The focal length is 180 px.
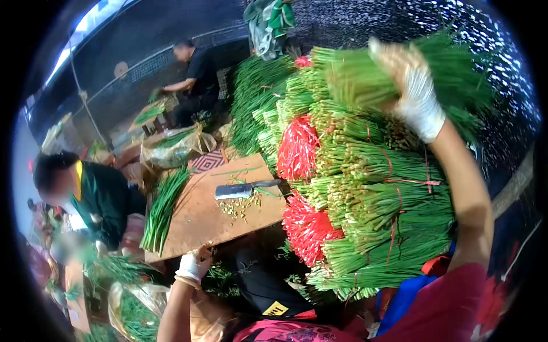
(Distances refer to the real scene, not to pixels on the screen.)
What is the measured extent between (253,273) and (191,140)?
1.227 metres

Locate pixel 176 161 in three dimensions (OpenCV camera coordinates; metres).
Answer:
(-0.900, -0.084, 1.328)

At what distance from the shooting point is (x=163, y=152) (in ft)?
4.170

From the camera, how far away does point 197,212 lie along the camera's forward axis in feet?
2.180

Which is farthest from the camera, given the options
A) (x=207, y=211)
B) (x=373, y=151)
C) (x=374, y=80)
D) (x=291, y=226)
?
(x=207, y=211)

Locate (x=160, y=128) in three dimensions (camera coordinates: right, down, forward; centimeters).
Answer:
(-140.7, -50.1, 165.8)

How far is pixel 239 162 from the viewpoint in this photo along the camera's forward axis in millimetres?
862

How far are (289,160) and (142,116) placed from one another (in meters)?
1.891

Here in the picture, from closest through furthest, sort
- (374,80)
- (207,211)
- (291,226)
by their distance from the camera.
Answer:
(374,80), (291,226), (207,211)

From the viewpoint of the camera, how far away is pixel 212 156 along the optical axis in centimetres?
106.6

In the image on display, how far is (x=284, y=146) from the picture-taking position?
589 mm

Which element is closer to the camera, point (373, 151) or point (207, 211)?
point (373, 151)

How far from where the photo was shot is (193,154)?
4.407ft

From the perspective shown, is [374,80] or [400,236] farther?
[400,236]

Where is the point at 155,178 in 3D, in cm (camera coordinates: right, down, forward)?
(-116.3, 6.5, 132.7)

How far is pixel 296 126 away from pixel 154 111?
1.861 metres

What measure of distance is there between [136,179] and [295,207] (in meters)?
1.543

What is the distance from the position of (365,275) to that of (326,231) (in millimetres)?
180

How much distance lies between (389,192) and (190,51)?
1.849 metres

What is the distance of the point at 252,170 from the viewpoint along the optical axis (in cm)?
81.4

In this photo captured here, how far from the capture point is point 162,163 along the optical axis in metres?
1.286

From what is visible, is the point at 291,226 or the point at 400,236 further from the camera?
the point at 291,226

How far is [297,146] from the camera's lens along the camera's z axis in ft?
1.860
